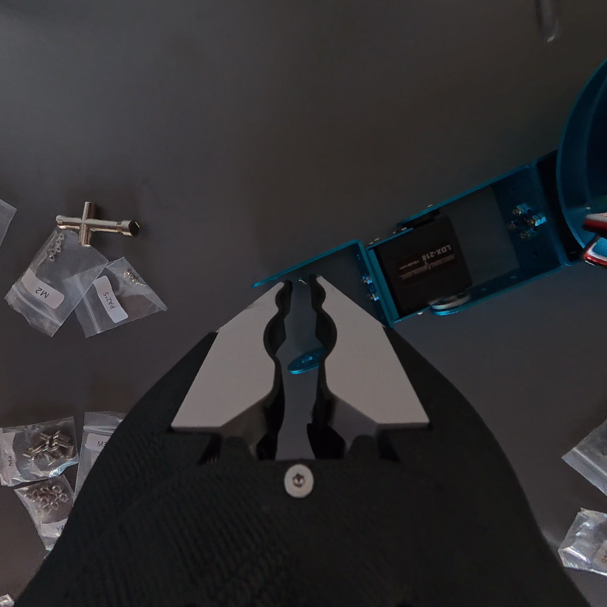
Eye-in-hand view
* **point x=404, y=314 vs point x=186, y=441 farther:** point x=404, y=314
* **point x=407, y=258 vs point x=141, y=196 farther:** point x=141, y=196
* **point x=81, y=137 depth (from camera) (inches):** 6
